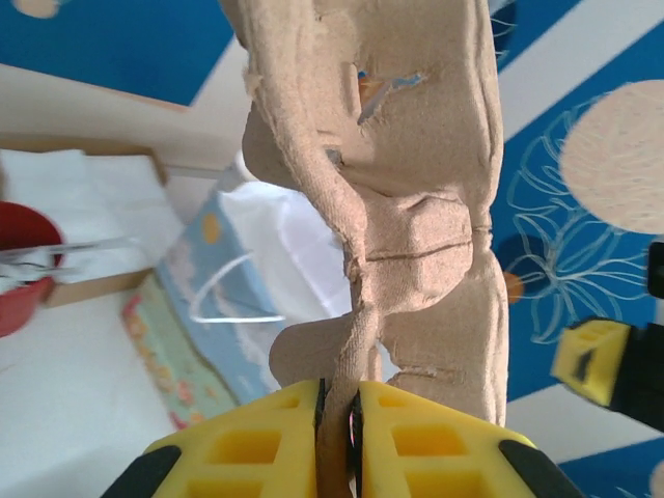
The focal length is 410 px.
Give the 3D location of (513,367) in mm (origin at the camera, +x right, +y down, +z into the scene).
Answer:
(344, 228, 774)

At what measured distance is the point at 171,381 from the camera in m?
0.476

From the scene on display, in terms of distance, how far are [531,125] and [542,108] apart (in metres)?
0.031

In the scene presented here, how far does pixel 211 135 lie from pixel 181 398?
46.3 cm

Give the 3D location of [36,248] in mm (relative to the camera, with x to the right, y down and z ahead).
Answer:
(-225, 0, 307)

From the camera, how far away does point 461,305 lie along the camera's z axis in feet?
0.410

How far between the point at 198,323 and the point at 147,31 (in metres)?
0.376

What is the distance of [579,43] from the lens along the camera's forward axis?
2.187 ft

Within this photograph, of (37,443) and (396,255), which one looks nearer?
(396,255)

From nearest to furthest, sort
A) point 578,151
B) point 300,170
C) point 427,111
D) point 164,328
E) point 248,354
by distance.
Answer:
point 300,170, point 427,111, point 248,354, point 164,328, point 578,151

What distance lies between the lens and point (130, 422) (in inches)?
18.25

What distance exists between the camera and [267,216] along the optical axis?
18.61 inches

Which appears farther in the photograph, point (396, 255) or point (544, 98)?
point (544, 98)

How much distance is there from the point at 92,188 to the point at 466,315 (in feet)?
1.833

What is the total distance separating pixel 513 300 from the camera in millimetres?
765

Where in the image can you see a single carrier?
(415, 208)

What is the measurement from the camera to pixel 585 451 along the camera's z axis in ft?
2.311

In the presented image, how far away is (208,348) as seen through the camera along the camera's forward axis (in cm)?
41.2
